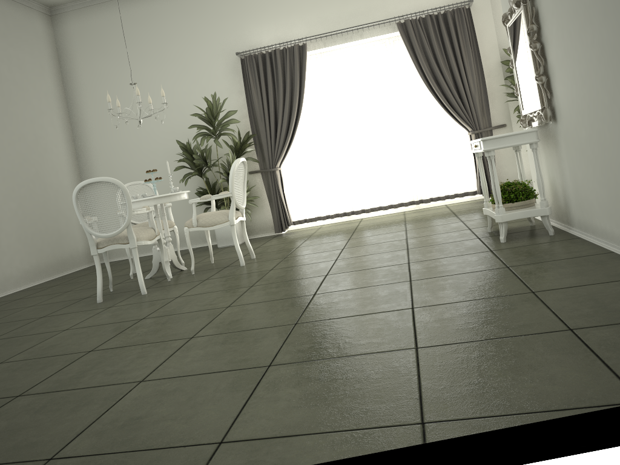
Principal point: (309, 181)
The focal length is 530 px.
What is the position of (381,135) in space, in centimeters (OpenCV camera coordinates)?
(99, -64, 747)

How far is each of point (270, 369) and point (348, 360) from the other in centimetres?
33

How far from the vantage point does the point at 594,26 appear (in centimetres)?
290

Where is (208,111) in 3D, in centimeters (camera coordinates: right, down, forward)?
(-132, -92, 697)

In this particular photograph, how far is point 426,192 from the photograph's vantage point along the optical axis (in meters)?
7.32

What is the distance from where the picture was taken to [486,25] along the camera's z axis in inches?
284

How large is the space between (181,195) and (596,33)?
3.91m

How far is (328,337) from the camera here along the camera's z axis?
8.14 feet

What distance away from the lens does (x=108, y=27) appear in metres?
8.11

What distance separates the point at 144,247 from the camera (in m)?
8.16

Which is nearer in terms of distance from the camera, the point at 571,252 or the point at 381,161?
the point at 571,252

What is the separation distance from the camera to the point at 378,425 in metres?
1.56

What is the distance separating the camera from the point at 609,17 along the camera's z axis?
2698 millimetres

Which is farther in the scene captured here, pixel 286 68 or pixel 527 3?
pixel 286 68

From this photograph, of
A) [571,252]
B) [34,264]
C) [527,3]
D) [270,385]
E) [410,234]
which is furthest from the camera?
[34,264]

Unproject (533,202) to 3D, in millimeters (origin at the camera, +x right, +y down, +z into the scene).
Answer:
(1743, 161, 4175)

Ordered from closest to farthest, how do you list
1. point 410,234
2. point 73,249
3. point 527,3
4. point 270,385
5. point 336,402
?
point 336,402 → point 270,385 → point 527,3 → point 410,234 → point 73,249

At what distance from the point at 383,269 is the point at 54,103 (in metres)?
6.25

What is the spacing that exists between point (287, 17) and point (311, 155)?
2017 millimetres

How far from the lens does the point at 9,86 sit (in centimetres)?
709

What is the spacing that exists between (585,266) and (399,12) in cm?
529

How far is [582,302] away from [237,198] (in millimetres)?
3628
